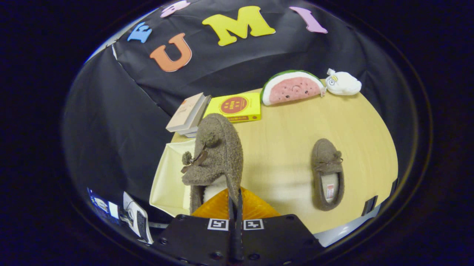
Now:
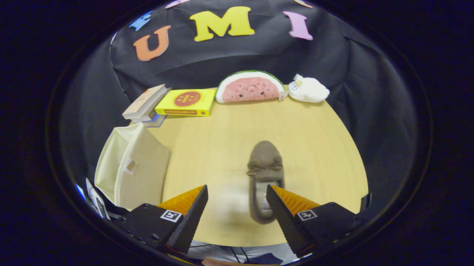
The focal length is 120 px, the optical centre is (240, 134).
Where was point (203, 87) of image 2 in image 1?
[242, 91]
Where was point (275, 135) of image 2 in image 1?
[326, 132]
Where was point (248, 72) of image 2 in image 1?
[288, 73]
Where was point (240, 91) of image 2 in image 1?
[286, 92]
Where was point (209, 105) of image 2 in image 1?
[258, 109]
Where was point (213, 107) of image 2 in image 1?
[262, 110]
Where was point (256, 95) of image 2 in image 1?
[301, 94]
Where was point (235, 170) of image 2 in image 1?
[299, 169]
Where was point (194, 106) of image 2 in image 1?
[245, 112]
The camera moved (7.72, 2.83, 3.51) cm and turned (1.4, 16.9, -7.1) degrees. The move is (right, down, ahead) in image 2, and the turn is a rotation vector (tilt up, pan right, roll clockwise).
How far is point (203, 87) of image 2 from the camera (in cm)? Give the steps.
Same point in image 1: (242, 91)
Lens distortion: too large to triangulate
Depth by eye ≈ 75.2 cm
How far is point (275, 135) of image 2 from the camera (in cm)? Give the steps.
Same point in image 1: (326, 132)
Lens distortion: too large to triangulate
Depth by eye ≈ 38.6 cm
